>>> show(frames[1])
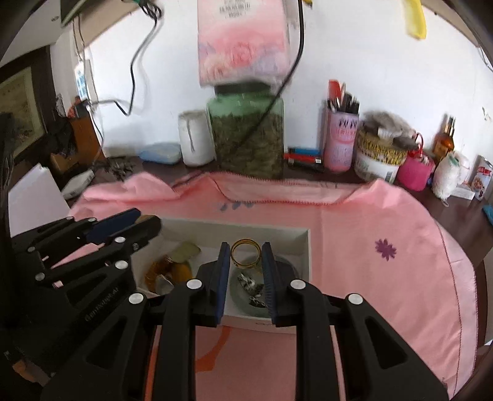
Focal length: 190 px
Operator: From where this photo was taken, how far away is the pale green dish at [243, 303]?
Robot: 6.5 in
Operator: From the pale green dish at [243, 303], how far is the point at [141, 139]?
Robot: 20.6 in
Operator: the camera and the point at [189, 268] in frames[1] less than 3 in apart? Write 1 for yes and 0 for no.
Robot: 0
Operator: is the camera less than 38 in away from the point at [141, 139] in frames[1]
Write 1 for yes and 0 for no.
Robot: 1
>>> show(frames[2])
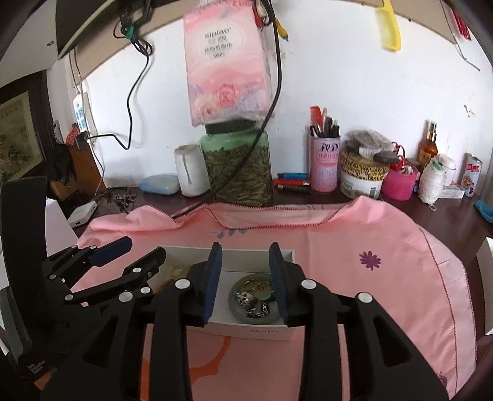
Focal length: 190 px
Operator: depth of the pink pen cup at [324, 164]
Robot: 13.5 in
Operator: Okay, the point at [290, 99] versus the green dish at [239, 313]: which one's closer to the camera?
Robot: the green dish at [239, 313]
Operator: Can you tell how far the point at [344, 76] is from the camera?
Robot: 11.2 in
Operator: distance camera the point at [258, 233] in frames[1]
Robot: 7.7 in
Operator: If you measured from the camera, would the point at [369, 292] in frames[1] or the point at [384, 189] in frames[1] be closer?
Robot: the point at [369, 292] in frames[1]
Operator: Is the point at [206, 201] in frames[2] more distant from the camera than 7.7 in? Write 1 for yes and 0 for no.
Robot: 1
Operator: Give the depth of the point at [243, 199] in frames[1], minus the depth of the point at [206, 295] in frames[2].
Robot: 8.6 in
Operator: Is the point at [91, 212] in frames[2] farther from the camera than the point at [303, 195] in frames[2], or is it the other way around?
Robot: the point at [91, 212] in frames[2]
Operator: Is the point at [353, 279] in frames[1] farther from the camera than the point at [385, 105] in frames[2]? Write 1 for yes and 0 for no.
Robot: 0
